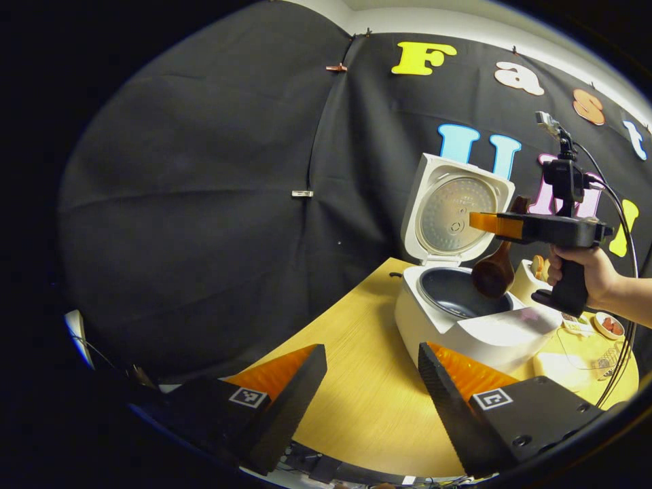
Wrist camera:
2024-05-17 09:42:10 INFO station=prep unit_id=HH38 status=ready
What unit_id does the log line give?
HH38
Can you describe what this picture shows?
A person's hand holds a black and orange gripper carrying a brown ladle or spoon over an open white rice cooker on a table, with colorful letters on a black cloth behind and another gripper's jaws in the foreground.
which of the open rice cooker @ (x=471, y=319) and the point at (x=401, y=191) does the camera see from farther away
point at (x=401, y=191)
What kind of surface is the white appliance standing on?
A light wooden table
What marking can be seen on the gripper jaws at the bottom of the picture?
Each jaw has a small square black-and-white tag on it.
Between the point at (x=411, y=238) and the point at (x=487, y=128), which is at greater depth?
point at (x=487, y=128)
